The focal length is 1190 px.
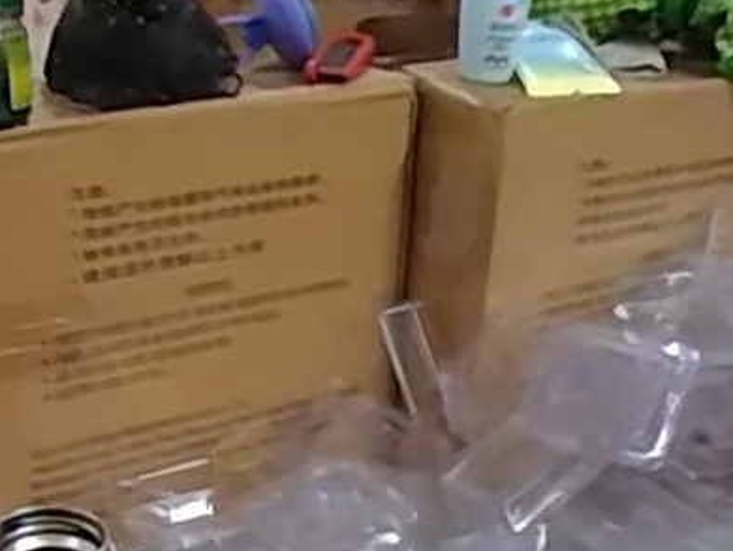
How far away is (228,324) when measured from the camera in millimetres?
712

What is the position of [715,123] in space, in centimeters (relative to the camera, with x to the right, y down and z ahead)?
(22.4, -9.7, 81.3)

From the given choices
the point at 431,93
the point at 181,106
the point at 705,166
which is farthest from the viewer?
the point at 705,166

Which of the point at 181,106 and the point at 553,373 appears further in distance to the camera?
the point at 553,373

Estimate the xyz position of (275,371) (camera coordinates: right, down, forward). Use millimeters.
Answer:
(-57, 60, 738)

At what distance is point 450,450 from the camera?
74.3 centimetres

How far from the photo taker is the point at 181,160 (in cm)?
65.1

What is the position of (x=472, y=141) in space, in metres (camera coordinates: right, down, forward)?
(0.062, -0.078, 0.727)

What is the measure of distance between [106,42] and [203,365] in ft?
0.639

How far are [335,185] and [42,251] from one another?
0.613 feet

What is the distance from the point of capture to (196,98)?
0.660 meters

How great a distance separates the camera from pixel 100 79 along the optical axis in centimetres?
64.8

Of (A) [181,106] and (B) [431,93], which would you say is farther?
(B) [431,93]

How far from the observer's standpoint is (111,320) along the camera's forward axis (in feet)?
2.165

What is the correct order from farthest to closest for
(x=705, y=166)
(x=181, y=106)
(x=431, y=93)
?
1. (x=705, y=166)
2. (x=431, y=93)
3. (x=181, y=106)

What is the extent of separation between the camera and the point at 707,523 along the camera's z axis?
0.791 metres

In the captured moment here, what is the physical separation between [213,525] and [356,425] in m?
0.119

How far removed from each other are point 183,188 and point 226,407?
0.479 feet

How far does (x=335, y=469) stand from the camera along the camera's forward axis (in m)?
0.705

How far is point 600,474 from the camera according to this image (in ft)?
2.384

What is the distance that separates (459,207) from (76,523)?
336mm

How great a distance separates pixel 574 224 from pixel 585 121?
6.5 cm
